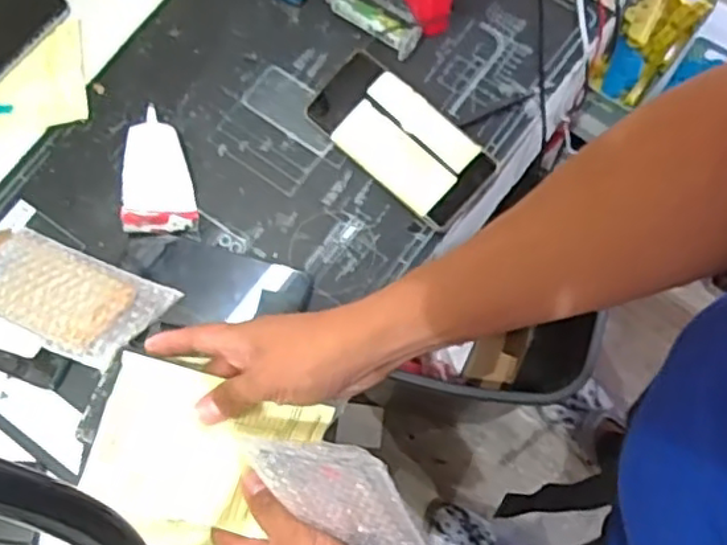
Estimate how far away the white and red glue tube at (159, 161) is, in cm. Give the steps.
Edge pixels: (150, 105), (149, 233)
True size ≈ 10.6 cm
Apparent size = √((150 − 149)² + (233 − 105)²) = 128 px
Focal length ≈ 740 px
Depth = focal length × true size ÷ apparent size = 740 × 10.6 ÷ 128 = 61.3 cm
